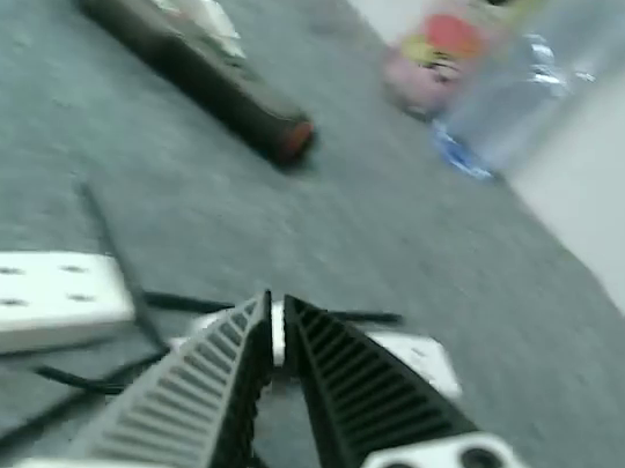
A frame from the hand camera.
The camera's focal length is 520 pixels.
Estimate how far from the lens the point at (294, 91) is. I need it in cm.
37.7
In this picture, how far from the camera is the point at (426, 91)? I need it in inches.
16.5
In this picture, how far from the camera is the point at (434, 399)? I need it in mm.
89
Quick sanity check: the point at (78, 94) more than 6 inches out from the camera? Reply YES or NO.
YES.
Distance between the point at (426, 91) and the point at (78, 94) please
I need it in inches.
10.4
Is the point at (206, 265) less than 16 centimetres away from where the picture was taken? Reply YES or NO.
NO.
